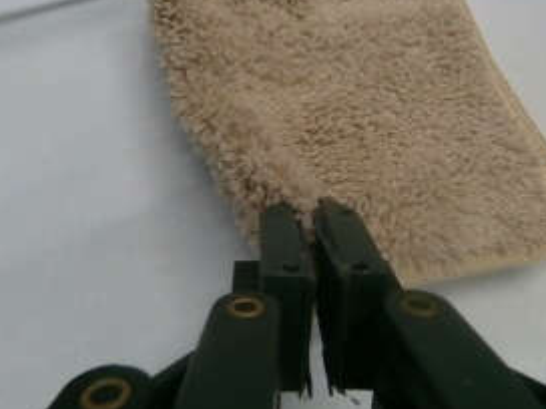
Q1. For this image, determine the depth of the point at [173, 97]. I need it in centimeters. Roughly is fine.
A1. approx. 13 centimeters

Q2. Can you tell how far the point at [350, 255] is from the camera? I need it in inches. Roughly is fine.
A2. approx. 3 inches

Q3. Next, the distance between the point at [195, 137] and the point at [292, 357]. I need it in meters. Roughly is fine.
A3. approx. 0.06 meters

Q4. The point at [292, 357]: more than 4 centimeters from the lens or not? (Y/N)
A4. Y

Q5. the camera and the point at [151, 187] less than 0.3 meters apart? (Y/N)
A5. Y

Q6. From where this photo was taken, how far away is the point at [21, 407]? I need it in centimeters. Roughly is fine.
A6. approx. 10 centimeters

